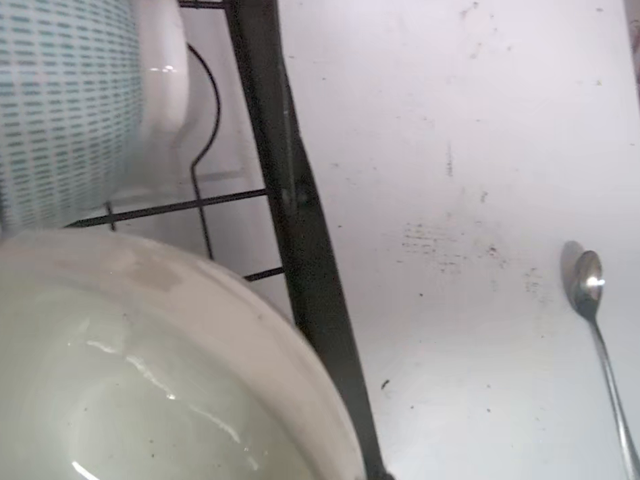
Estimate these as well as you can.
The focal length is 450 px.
**Question:** Tell me the distance from the camera to the spot at pixel x=307, y=99.
**Answer:** About 26.2 cm

**Question:** Tell me the distance from the camera to the spot at pixel x=611, y=263.
**Answer:** About 33.9 cm

**Question:** Tell me the distance from the camera to the spot at pixel x=426, y=377.
**Answer:** About 26.2 cm

**Question:** Tell me the distance from the camera to the spot at pixel x=528, y=291.
**Answer:** About 30.2 cm

**Question:** Tell me the distance from the camera to the spot at pixel x=484, y=433.
**Answer:** About 27.1 cm

**Question:** Tell me the distance from the camera to the spot at pixel x=527, y=421.
**Answer:** About 28.4 cm

**Question:** Estimate the true distance between the spot at pixel x=307, y=99 and the spot at pixel x=601, y=157.
**Answer:** About 25.6 cm

